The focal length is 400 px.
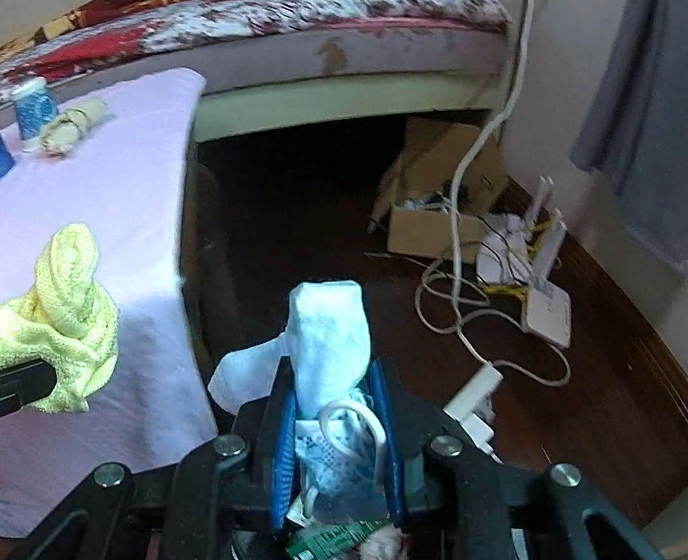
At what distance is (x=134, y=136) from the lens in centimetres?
36.7

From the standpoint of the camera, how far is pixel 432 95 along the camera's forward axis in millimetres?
825

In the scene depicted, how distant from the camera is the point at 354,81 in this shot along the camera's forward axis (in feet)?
2.445

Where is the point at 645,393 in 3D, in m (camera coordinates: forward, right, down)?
(0.606, 0.609, 0.235)

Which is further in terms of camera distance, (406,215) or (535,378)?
(406,215)

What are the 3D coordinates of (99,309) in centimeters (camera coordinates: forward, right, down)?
(15.5, -11.0, 1.4)

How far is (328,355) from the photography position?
0.337 feet

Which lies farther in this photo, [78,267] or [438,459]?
[78,267]

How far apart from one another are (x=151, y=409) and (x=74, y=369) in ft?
0.426

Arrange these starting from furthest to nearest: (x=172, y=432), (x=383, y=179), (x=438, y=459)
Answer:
1. (x=383, y=179)
2. (x=172, y=432)
3. (x=438, y=459)

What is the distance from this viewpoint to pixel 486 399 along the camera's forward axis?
1.916 feet

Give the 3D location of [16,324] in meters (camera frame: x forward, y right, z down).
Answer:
(0.118, -0.131, 0.019)

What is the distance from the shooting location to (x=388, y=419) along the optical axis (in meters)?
0.087

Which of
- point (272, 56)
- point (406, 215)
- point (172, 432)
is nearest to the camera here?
point (172, 432)

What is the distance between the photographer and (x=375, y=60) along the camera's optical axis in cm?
72.1

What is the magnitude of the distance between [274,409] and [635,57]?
63.7 cm

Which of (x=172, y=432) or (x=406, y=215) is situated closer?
(x=172, y=432)

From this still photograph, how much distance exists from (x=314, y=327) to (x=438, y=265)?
2.547 ft

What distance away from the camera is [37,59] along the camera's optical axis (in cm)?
50.0

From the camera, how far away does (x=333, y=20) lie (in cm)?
64.9

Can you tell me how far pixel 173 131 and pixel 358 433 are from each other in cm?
38.0

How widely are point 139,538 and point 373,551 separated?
0.429 metres

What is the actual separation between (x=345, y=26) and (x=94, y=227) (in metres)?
0.640
